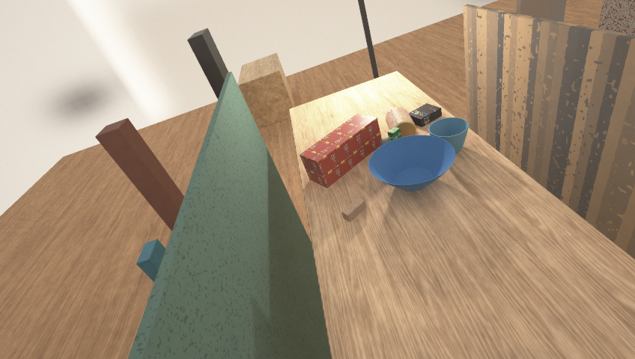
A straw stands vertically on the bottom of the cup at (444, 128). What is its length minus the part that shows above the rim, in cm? 6.4cm
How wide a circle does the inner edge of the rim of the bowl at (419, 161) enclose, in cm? 20.6cm
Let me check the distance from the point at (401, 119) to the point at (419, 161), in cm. 16.3cm
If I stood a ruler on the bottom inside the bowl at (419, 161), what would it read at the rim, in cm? 6.6cm
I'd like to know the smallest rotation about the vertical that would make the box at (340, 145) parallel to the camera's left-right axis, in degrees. 41°
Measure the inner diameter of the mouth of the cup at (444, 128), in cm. 9.5cm
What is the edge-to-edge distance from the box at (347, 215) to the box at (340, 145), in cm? 13.2cm
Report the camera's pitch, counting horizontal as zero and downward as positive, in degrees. 34°
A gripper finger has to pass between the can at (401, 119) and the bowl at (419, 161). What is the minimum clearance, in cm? 8.5cm
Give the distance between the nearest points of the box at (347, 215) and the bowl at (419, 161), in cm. 6.3cm
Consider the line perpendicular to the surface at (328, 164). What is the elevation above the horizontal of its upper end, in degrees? 0°
